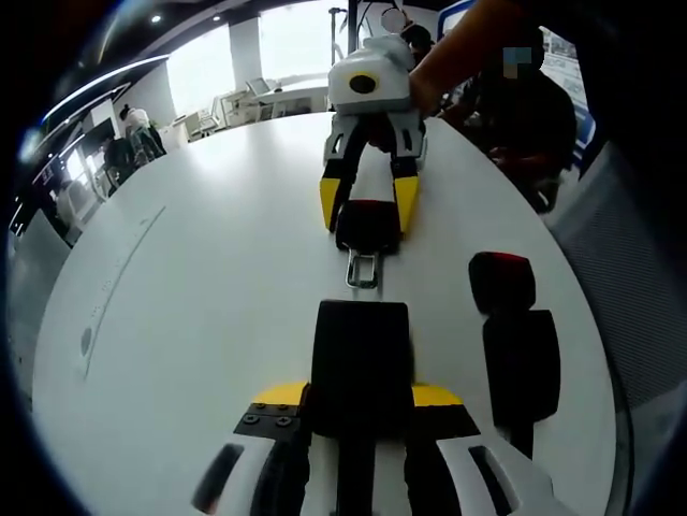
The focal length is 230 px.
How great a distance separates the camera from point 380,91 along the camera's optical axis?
0.510 ft

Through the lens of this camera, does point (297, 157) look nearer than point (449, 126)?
Yes

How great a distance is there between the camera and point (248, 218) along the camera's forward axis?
0.218 m

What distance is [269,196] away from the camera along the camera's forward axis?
9.54 inches

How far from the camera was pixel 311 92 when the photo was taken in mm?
1480

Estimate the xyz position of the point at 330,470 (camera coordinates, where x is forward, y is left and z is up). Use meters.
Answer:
(0.092, 0.013, -0.109)

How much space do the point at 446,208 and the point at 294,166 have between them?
212 mm

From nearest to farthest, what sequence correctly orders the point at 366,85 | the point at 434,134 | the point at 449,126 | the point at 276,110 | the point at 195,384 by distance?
the point at 195,384, the point at 366,85, the point at 434,134, the point at 449,126, the point at 276,110

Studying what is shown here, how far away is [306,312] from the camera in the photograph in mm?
154

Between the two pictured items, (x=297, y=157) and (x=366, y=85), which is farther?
(x=297, y=157)

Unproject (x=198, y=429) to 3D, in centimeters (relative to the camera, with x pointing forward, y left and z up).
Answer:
(9.8, 10.4, -10.2)

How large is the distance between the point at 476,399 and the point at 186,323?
0.220 meters

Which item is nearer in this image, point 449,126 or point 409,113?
point 409,113

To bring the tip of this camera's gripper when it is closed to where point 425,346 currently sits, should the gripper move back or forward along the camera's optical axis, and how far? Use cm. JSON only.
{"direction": "forward", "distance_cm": 2.3}

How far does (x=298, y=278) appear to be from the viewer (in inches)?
6.76

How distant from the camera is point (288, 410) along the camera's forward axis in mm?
76

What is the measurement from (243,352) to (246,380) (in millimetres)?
20

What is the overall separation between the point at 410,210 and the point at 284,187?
16.0 cm

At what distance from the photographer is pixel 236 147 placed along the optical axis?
14.57 inches

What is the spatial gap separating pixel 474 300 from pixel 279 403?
0.484 ft

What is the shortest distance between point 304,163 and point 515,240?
289mm

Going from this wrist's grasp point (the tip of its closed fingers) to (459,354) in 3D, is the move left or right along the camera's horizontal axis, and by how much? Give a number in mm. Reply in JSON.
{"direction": "right", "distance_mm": 67}

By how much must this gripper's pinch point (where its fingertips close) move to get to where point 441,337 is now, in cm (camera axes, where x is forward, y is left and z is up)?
(2.7, -5.6, 1.7)

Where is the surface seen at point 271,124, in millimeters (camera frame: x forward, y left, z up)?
(467, 215, 392)

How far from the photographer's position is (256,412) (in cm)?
7.2

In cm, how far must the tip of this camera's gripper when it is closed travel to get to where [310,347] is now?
4.1

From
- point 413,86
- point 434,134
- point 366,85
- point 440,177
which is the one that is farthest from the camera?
point 434,134
